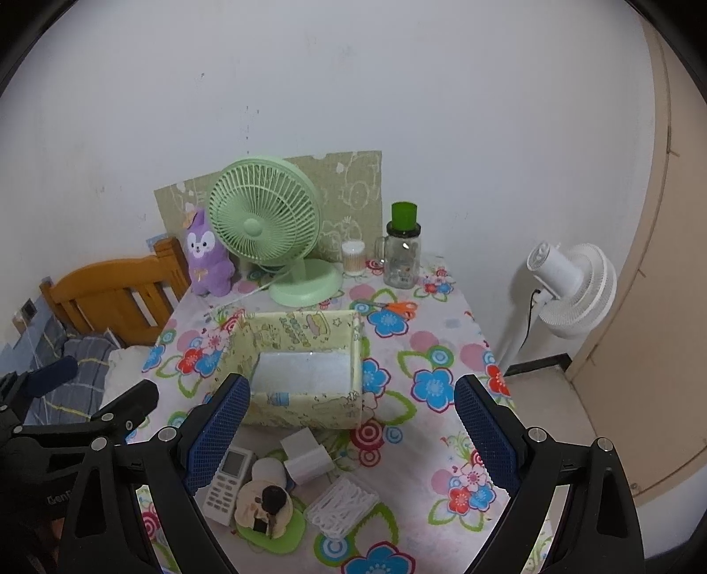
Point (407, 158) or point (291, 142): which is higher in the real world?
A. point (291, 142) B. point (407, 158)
A
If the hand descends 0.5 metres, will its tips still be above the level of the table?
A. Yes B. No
B
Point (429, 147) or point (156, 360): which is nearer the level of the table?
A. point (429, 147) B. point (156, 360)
B
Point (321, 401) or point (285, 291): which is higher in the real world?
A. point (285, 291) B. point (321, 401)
B
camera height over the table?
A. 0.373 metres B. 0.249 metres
A
